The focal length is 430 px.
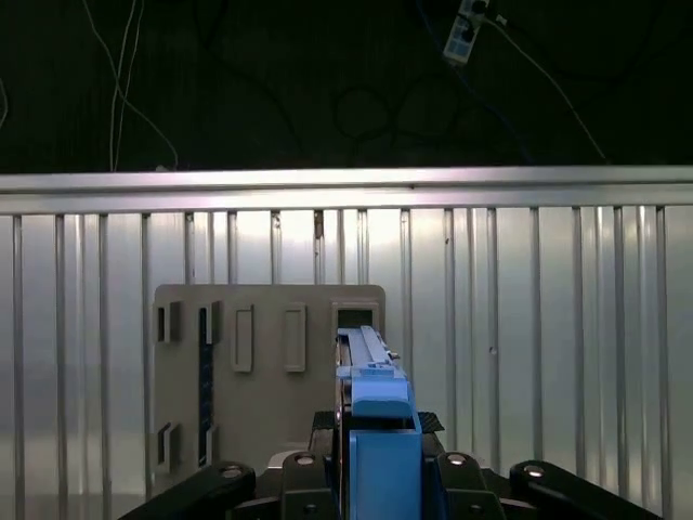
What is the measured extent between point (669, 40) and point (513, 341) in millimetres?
1365

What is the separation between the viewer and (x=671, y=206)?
1.305ft

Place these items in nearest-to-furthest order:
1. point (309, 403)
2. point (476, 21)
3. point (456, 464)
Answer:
point (456, 464) < point (309, 403) < point (476, 21)

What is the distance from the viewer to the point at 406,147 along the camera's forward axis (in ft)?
4.041

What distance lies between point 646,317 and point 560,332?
83mm

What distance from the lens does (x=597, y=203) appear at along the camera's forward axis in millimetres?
395

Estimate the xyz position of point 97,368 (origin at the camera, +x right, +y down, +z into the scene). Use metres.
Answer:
(-0.227, 0.095, 0.392)

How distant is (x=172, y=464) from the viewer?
1.207 feet

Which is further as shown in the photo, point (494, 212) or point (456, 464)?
point (494, 212)

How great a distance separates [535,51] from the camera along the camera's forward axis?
1.232 metres

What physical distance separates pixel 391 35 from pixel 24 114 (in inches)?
43.24

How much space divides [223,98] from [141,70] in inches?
10.14

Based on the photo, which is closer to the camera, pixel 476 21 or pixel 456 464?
pixel 456 464

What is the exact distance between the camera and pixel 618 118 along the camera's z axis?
123.8 cm

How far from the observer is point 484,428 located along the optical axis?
1.292 ft

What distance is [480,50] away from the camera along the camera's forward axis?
1228mm

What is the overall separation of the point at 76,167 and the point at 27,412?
1.068m

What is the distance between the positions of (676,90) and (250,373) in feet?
4.876

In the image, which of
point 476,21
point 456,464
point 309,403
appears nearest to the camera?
point 456,464

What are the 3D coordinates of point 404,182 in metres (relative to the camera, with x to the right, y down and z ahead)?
(0.055, -0.077, 0.394)

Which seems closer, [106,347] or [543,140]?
[106,347]

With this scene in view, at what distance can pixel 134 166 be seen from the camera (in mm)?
1237

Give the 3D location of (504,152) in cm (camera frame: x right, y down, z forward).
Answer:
(46.0, -33.0, 123.5)
